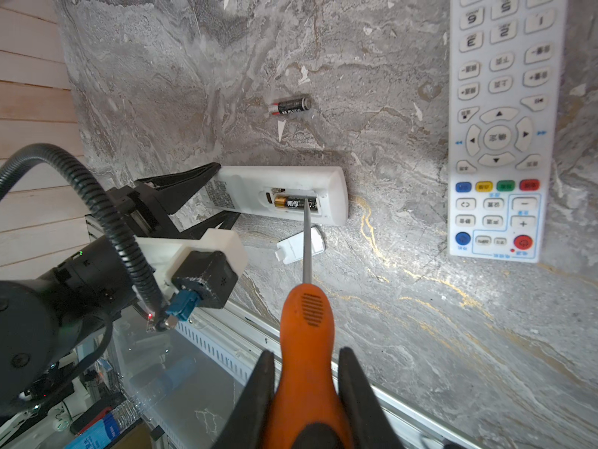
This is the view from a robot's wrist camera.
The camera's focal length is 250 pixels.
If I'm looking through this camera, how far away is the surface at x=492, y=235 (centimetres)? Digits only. 15.6
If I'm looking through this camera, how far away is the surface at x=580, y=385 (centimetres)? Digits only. 16.2
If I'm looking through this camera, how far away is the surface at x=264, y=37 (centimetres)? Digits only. 23.3
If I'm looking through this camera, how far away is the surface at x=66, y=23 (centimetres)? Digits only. 46.0
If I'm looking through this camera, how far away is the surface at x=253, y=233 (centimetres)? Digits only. 30.5
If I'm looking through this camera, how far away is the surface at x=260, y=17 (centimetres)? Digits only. 23.1
